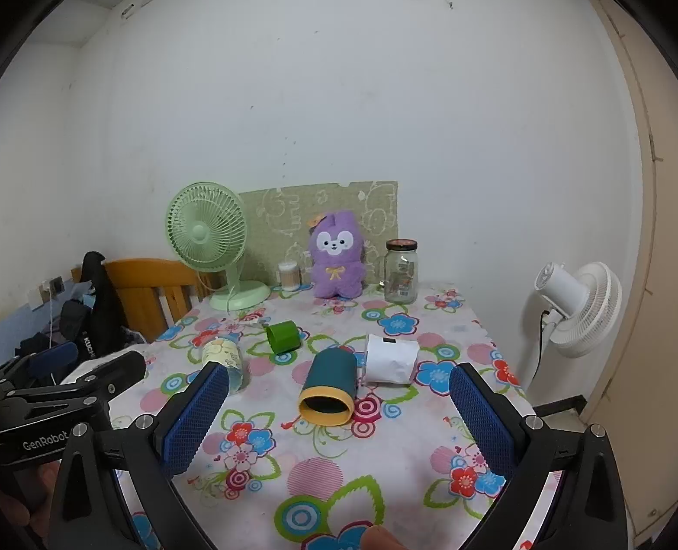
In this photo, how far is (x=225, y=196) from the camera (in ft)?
1.730

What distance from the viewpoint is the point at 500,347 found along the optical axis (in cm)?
77.2

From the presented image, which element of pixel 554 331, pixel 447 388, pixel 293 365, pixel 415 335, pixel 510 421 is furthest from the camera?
pixel 554 331

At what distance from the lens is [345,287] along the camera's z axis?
0.649 metres

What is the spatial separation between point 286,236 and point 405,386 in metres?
0.534

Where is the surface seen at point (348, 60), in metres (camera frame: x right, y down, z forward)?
(0.026, -0.596, 0.560)

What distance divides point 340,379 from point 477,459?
0.193 metres

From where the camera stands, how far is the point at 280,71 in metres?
0.583

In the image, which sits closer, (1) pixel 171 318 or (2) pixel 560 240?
(2) pixel 560 240

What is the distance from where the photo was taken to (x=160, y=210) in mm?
746

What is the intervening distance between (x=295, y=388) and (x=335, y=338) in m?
0.151

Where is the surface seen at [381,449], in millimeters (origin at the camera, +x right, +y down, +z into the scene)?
(48, 195, 250)

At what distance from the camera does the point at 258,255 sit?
768mm

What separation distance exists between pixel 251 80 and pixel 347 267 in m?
0.625

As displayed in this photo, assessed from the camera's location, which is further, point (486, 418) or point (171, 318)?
point (171, 318)

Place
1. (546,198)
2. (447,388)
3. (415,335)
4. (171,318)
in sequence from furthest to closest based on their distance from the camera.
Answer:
(171,318)
(546,198)
(415,335)
(447,388)

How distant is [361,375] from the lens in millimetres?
365

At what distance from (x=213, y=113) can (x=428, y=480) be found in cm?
95.2

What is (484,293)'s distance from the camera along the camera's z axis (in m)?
0.724

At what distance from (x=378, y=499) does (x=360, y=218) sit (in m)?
0.636

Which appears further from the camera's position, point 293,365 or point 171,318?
point 171,318

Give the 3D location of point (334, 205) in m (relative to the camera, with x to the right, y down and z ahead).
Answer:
(-0.012, -0.187, 0.702)

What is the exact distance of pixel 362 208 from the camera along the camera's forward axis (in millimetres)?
696
